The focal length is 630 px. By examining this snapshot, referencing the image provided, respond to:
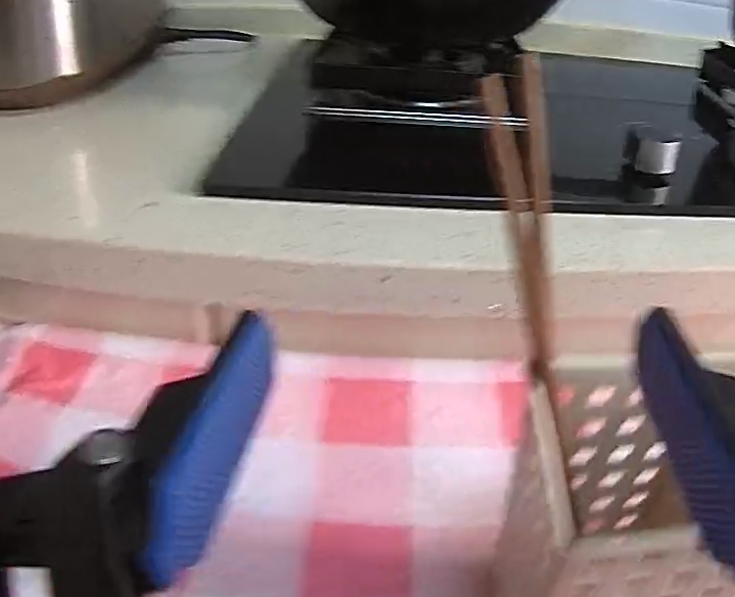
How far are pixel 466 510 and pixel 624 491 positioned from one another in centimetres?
10.3

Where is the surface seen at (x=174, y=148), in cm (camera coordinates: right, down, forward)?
(-16.6, -12.0, 50.9)

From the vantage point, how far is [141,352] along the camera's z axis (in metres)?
0.445

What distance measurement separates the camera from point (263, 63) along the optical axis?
722mm

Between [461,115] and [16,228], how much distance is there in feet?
1.281

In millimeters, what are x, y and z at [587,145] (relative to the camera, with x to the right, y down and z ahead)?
(196, -134, 528)

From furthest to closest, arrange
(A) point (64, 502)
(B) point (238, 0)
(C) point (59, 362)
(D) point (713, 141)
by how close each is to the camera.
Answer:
(B) point (238, 0)
(D) point (713, 141)
(C) point (59, 362)
(A) point (64, 502)

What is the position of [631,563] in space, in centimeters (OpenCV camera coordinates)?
(7.6, 8.5, 17.0)

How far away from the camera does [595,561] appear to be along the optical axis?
0.167 m

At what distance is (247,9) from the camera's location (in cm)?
85.0

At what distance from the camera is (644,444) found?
24.7 cm

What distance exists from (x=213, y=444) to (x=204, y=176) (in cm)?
38.2

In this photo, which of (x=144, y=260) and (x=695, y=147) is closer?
(x=144, y=260)

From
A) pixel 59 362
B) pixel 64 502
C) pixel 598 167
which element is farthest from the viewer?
pixel 598 167

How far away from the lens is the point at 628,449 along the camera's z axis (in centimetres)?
24.8

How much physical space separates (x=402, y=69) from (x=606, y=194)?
0.220 metres

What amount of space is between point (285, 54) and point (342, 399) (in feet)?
1.674

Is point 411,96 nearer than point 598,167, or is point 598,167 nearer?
point 598,167

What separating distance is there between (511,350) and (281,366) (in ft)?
0.523

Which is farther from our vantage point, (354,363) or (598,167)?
(598,167)

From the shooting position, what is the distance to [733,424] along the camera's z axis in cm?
7.8

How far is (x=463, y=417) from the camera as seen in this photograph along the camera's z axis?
0.403 meters

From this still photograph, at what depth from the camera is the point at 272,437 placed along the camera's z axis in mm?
389
